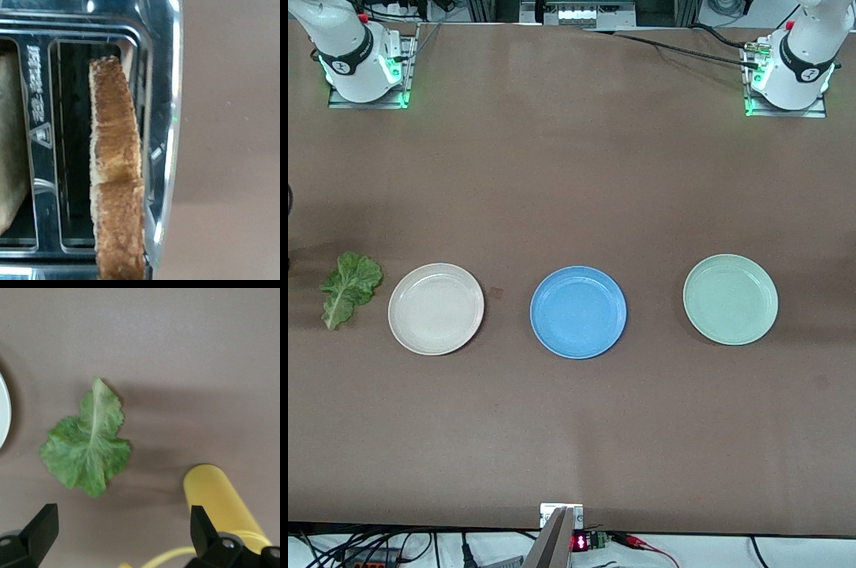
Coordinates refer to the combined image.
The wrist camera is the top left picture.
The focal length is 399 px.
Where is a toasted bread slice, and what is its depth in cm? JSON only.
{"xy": [118, 197], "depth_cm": 12.8}
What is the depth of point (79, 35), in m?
0.193
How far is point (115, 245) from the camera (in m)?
0.124
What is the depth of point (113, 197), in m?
0.128
